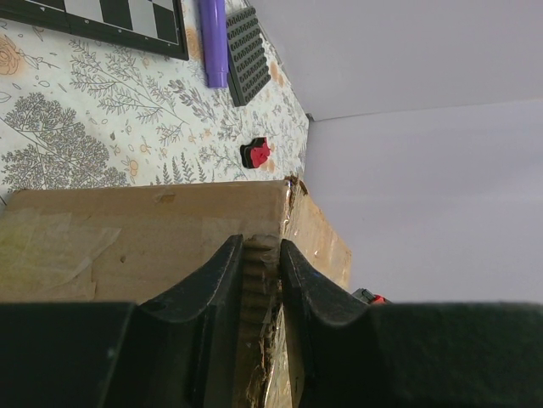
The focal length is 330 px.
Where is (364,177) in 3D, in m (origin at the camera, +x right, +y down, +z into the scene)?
(0.259, -0.077, 0.864)

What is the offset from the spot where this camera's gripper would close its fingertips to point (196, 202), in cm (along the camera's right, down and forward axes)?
(-3.3, -2.0, 1.9)

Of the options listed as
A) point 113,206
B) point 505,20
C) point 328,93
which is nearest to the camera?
point 113,206

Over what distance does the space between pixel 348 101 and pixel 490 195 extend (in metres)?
0.405

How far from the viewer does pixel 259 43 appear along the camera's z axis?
22.87 inches

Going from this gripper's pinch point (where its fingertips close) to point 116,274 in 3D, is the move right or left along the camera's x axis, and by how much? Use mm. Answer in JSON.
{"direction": "left", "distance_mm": 72}

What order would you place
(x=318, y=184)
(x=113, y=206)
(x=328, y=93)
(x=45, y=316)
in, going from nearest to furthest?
(x=45, y=316) → (x=113, y=206) → (x=328, y=93) → (x=318, y=184)

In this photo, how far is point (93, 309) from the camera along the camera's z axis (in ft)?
0.111

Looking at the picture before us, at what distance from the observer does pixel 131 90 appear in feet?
1.130

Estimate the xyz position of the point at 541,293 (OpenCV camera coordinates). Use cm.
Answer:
(54.4, 17.0, 64.5)

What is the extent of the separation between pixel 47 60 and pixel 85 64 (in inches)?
1.38

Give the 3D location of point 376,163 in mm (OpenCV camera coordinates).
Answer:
(289, -113, 863)

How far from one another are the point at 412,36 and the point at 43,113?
66.4cm

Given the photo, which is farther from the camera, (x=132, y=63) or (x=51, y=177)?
(x=132, y=63)

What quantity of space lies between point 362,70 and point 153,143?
577 millimetres

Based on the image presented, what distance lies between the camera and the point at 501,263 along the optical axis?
0.687 meters

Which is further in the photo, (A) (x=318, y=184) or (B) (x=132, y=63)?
(A) (x=318, y=184)

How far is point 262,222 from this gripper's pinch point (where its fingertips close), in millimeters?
11

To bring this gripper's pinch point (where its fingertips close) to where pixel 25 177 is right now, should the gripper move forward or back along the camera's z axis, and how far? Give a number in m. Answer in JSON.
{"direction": "forward", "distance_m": 0.101}

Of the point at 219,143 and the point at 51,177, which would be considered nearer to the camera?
the point at 51,177

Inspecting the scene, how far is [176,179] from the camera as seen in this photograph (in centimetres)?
41.1

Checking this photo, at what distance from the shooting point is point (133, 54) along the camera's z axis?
0.348 meters

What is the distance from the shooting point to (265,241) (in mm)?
141

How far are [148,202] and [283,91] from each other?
0.633 metres

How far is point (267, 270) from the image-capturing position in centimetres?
13.5

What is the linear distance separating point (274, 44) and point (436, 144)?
18.13 inches

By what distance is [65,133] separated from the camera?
0.279 metres
